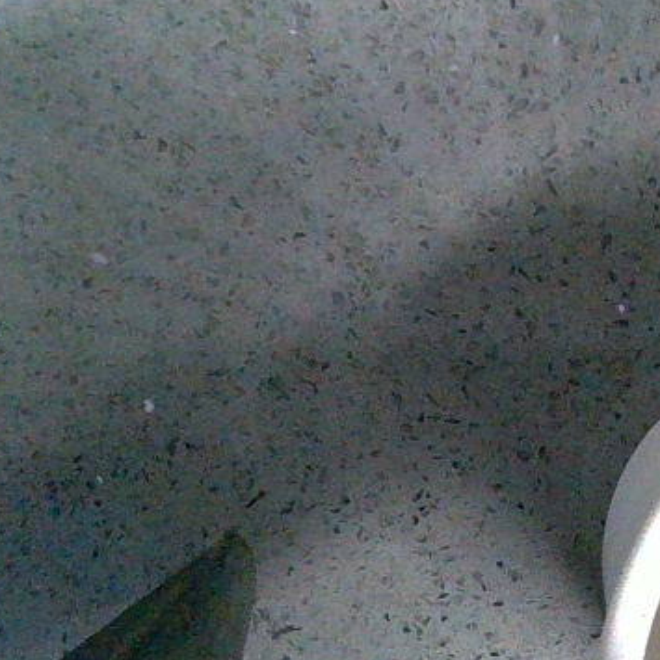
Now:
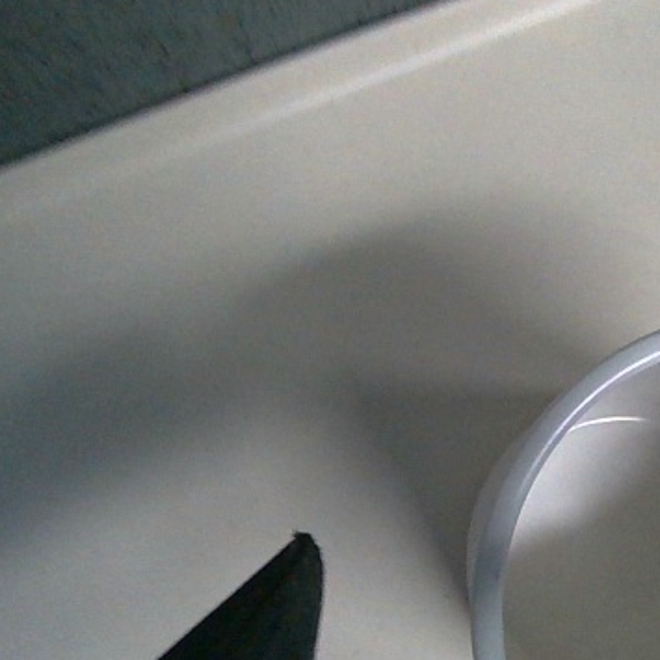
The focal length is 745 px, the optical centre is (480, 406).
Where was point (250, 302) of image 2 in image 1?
out of view
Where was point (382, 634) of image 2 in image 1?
out of view
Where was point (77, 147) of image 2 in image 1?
out of view
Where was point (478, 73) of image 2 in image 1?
out of view
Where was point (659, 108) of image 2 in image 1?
out of view
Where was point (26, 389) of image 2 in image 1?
out of view
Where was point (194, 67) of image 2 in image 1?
out of view
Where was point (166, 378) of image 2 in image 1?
out of view
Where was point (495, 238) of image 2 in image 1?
out of view
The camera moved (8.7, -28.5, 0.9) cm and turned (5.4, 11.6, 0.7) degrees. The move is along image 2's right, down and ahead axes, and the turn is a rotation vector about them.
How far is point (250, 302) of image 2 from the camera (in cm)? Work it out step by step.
In image 1: out of view, so can't triangulate
Depth: about 19.5 cm
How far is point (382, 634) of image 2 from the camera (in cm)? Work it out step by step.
In image 1: out of view, so can't triangulate
Depth: about 18.6 cm
